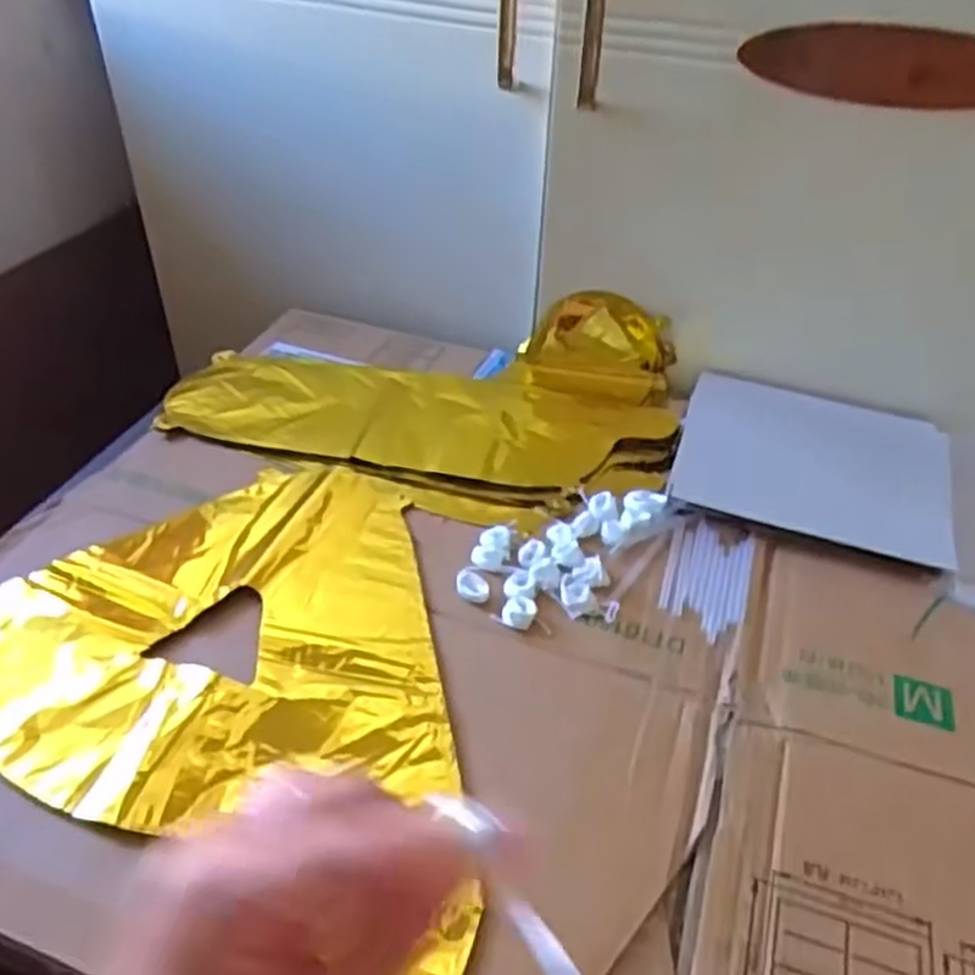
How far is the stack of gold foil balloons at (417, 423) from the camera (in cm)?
70.9
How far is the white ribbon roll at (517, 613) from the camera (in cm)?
53.5
